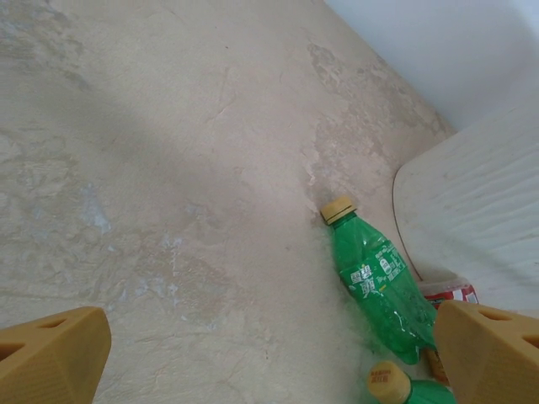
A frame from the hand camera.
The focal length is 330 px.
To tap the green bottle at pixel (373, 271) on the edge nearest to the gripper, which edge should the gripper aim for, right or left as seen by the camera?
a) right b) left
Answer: b
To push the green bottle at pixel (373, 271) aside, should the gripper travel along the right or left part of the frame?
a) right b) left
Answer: a
